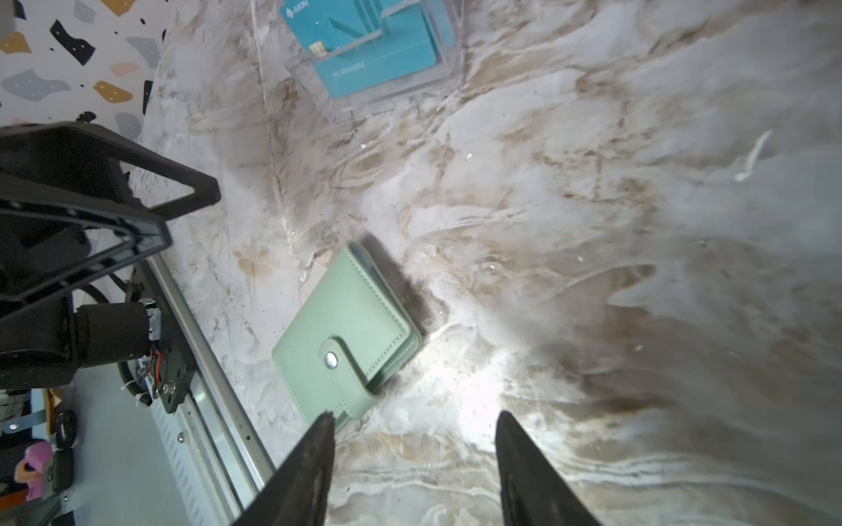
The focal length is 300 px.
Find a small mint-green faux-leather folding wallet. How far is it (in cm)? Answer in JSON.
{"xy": [349, 340], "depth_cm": 17.7}
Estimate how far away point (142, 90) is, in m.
0.47
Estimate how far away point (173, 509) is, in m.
0.32
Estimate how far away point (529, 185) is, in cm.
14.5
